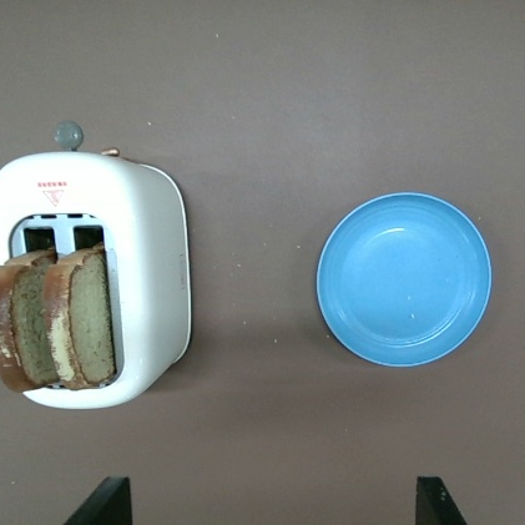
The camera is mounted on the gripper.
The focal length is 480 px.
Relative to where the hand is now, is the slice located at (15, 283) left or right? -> Left.
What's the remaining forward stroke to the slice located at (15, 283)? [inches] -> Roughly 7.6 inches.
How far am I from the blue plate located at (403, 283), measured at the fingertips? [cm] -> Roughly 42.7 centimetres.
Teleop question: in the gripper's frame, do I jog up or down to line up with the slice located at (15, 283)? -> Up.
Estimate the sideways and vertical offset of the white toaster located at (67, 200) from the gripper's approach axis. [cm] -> Left: 18.5 centimetres and up: 12.7 centimetres.
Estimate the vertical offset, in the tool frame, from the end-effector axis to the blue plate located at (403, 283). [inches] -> Up: 2.0 inches.
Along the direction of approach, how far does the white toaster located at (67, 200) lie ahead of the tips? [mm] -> Roughly 241 millimetres.
